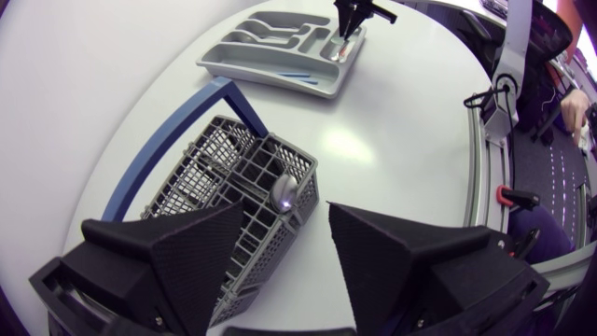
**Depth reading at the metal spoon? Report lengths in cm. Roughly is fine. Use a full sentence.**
The depth at the metal spoon is 18cm.

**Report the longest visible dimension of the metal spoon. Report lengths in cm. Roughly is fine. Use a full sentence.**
The maximum extent of the metal spoon is roughly 3cm.

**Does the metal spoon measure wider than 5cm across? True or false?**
False

